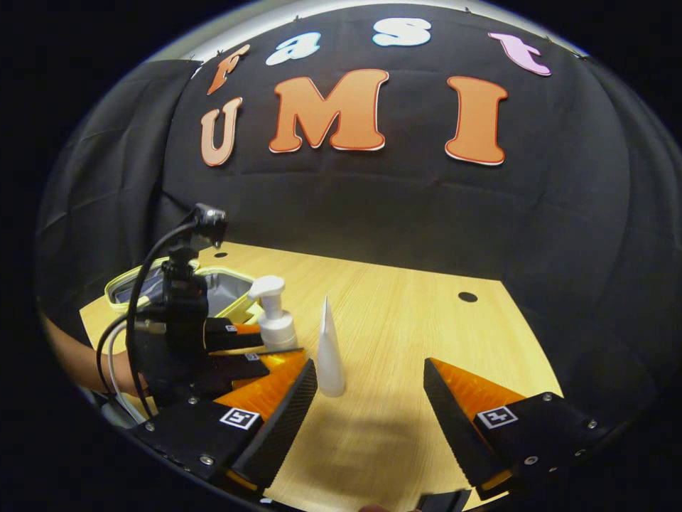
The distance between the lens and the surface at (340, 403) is 10 inches.
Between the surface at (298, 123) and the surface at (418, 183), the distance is 15 inches.
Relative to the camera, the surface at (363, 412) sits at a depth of 9 inches.
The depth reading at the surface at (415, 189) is 21 inches.
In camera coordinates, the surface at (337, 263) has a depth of 28 inches.
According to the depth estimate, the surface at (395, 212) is 23 inches from the camera.
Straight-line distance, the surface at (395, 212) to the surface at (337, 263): 10 inches.
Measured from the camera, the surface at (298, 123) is 22 inches away.
